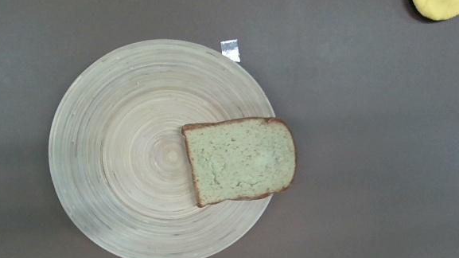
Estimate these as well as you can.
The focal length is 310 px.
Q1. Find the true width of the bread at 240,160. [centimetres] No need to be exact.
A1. Approx. 14 cm.

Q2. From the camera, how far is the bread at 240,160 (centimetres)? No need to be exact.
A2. Approx. 41 cm.

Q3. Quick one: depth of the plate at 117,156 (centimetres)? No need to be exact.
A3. Approx. 42 cm.

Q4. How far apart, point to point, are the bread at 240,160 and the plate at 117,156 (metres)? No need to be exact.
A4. Approx. 0.17 m.

